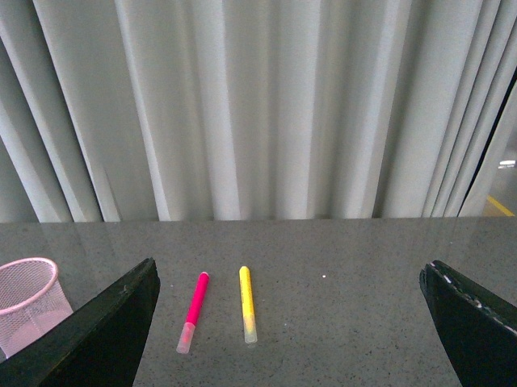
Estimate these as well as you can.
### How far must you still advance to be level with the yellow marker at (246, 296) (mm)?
254

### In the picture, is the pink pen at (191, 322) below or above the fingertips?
below

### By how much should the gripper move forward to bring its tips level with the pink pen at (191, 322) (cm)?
21.2

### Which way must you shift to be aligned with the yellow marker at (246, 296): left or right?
left

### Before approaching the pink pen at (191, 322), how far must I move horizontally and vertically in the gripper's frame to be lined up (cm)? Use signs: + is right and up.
[-10.0, -29.1]

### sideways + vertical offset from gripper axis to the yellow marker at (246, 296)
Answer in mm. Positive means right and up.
[-26, -287]

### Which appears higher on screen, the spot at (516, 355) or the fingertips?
the fingertips

